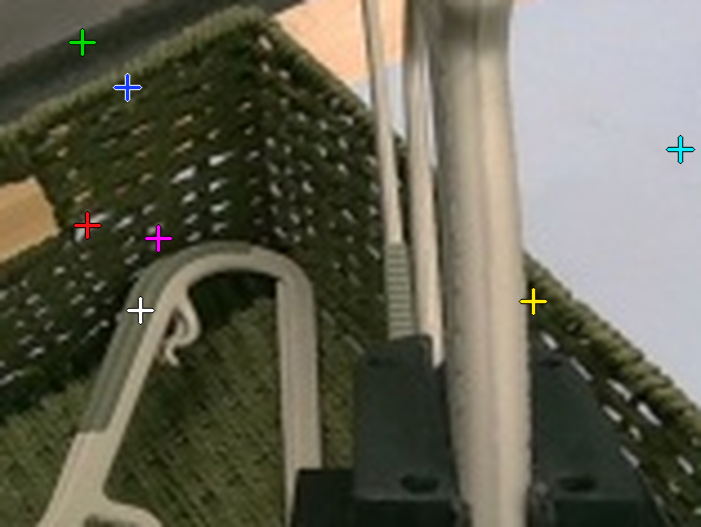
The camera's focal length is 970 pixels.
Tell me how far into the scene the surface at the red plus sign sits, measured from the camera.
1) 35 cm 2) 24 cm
1
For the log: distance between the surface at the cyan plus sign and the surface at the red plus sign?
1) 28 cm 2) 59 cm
1
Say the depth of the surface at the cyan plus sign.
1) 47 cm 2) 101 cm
1
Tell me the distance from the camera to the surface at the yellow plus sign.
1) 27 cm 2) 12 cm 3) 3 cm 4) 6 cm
1
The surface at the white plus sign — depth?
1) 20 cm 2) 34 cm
2
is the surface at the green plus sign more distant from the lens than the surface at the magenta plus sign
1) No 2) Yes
2
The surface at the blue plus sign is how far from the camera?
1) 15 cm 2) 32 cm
2
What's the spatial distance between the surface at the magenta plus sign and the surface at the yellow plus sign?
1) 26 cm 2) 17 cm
2
